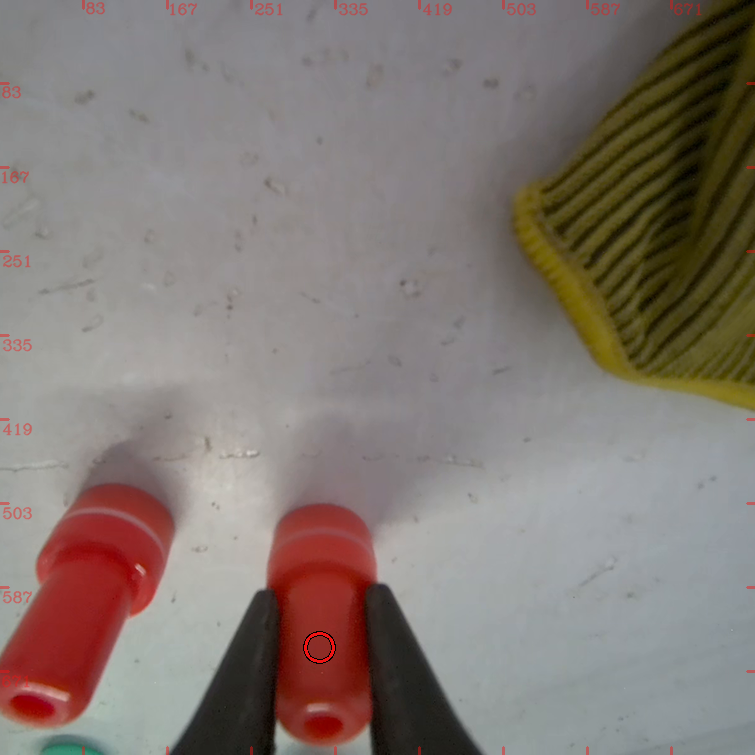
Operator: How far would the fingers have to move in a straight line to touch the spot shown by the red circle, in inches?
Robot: 0.7 inches
